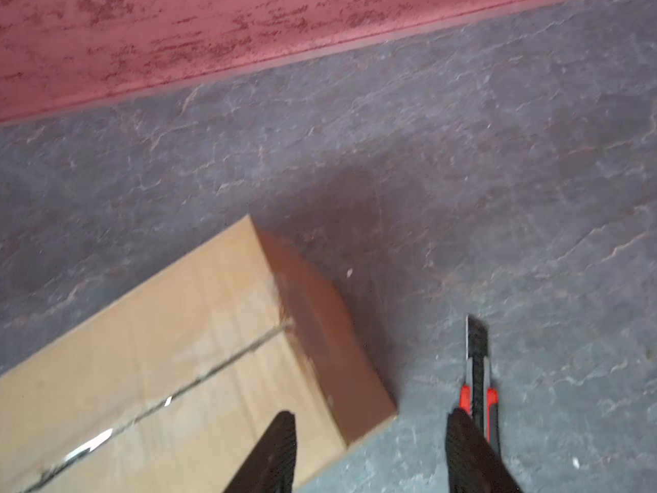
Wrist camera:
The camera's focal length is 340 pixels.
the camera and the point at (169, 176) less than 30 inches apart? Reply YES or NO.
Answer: YES.
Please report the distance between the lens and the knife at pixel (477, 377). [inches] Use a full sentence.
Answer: The camera is separated from the knife at pixel (477, 377) by 11.0 inches.
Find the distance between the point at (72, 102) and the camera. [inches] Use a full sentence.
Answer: In camera coordinates, the point at (72, 102) has a depth of 23.0 inches.
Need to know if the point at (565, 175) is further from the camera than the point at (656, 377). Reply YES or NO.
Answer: YES.
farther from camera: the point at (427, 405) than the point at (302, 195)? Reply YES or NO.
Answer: NO.
